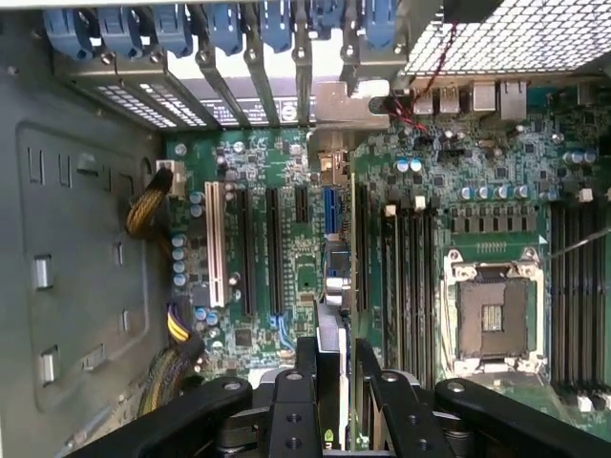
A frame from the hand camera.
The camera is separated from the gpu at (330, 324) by 14 centimeters.
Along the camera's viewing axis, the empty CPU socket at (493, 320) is 27 centimeters out.
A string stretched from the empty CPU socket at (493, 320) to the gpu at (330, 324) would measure 19 centimeters.
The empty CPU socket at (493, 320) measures 5 centimeters across.
